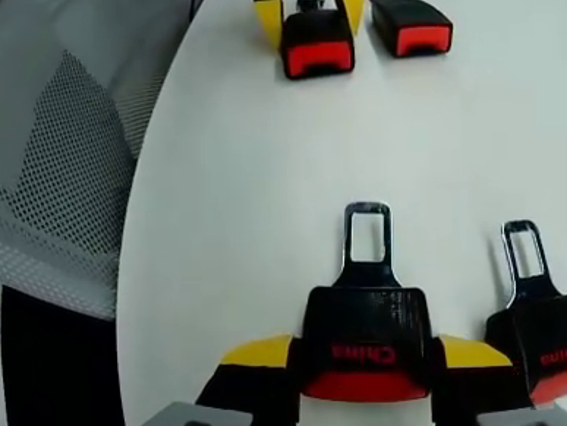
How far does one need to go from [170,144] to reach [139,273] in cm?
9.3

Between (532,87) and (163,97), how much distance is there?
0.309 m

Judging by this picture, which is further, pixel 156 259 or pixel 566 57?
pixel 566 57

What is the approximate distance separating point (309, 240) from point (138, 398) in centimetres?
12.7

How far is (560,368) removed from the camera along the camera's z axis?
0.071 m

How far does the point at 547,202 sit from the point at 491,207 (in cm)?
4.0

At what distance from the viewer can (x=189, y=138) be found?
0.683 ft

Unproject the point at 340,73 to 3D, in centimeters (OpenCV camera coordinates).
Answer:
(3.8, -10.2, 21.0)

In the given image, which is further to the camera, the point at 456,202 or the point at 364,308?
the point at 456,202

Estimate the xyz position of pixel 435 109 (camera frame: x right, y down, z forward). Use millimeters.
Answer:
(98, -70, 179)

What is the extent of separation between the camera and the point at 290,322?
135 mm

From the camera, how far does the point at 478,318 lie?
11.5 centimetres

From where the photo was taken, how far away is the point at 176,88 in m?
0.245

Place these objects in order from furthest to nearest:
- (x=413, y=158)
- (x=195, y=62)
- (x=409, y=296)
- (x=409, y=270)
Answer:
(x=195, y=62)
(x=413, y=158)
(x=409, y=270)
(x=409, y=296)

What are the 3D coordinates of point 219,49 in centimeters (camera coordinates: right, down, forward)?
(-6.8, -15.3, 26.5)

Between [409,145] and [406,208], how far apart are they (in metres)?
0.043

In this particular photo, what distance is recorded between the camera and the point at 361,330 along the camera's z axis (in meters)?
0.107

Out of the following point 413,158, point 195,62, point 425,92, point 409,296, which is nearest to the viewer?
point 409,296

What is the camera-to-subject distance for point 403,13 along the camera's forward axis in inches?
7.55

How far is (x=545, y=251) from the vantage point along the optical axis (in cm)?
11.9

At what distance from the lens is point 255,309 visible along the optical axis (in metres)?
0.141

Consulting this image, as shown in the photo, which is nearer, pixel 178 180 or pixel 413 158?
pixel 413 158

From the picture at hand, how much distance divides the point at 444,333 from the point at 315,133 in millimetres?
134
